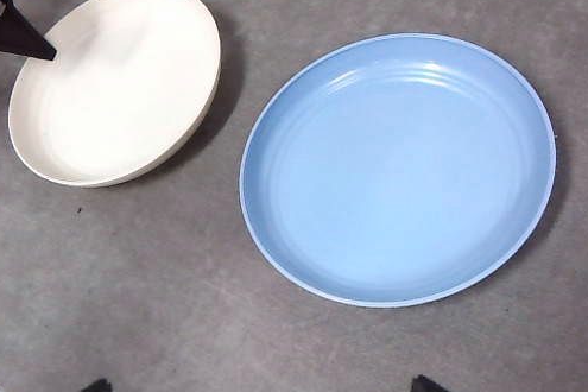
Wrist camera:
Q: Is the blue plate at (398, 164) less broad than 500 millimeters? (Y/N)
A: Y
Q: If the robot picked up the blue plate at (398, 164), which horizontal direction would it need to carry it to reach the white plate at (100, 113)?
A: Left
